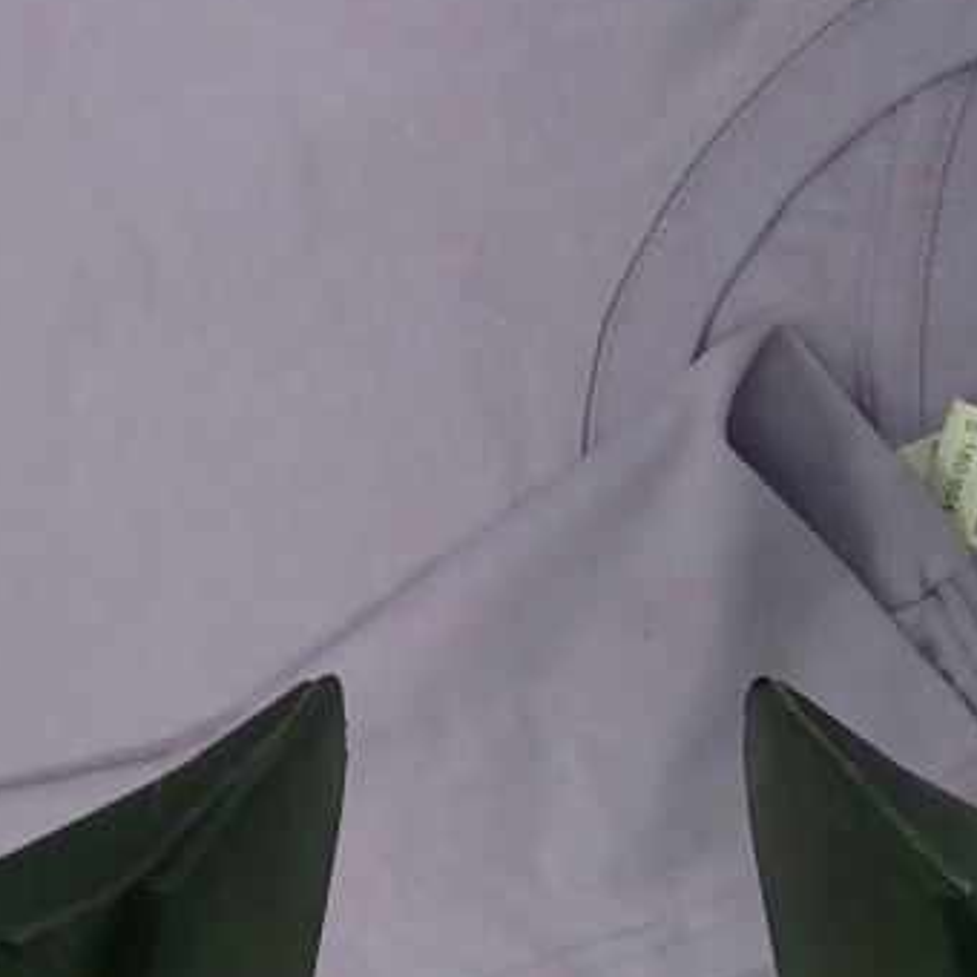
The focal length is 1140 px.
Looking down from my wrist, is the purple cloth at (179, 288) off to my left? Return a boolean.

true

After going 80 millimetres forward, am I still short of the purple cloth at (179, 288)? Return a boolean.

true

